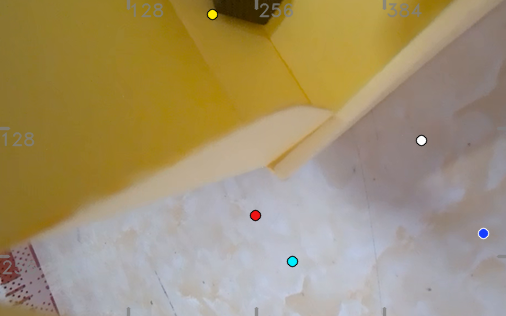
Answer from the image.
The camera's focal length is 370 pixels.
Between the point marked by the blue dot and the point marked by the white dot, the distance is four centimetres.
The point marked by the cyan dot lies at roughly twenty-two centimetres from the camera.
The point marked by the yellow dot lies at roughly sixteen centimetres from the camera.
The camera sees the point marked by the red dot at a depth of twenty-three centimetres.
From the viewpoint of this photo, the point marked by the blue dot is thirteen centimetres away.
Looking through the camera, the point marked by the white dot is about fourteen centimetres away.
